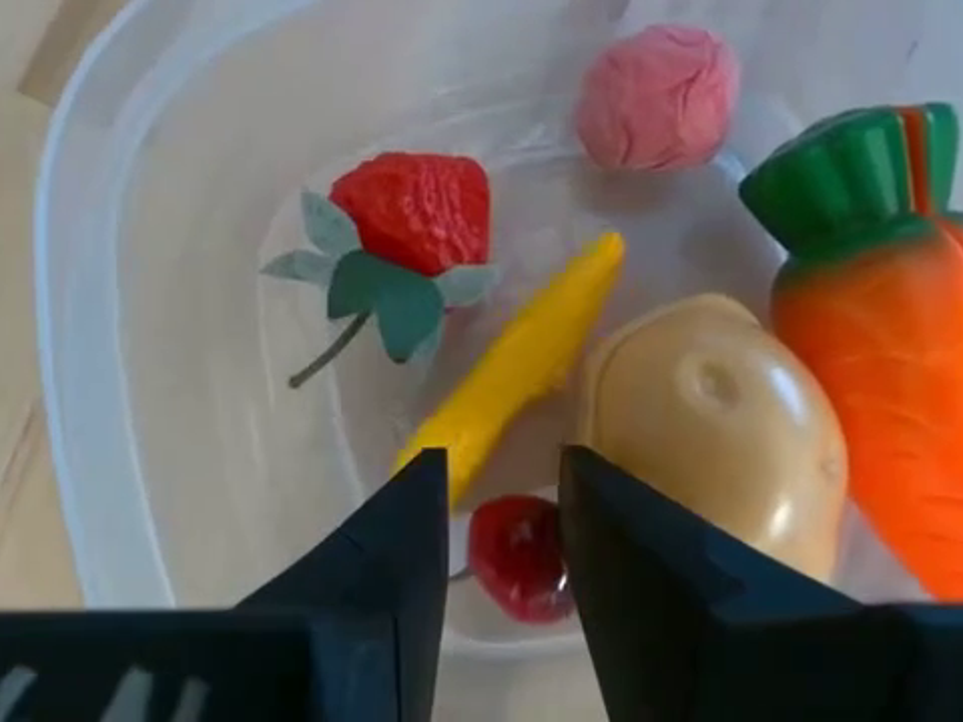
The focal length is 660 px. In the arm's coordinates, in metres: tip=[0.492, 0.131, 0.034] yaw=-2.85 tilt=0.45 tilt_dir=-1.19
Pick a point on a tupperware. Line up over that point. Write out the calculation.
Tupperware: pixel (97, 482)
Going straight down, the gripper lands at: (507, 466)
Error right in the image ≈ -0.084 m
Error up in the image ≈ -0.004 m
Image right, in the arm's axes = (cos(yaw), sin(yaw)) = (cos(-2.85), sin(-2.85)) = (-0.958, -0.287)
Image up, in the arm's axes = (-sin(yaw), cos(yaw)) = (0.287, -0.958)
Move = error right * image right + error up * image up = -0.084 * (-0.958, -0.287) + (-0.004) * (0.287, -0.958) = (0.079, 0.028) m
New position = tip + move = (0.492, 0.131) + (0.079, 0.028) = (0.571, 0.159) m
Distance to move = sqrt(0.079^2 + 0.028^2) = 0.084 m
Lined up already (within 0.02 m)? 0.084 >= 0.02, so no
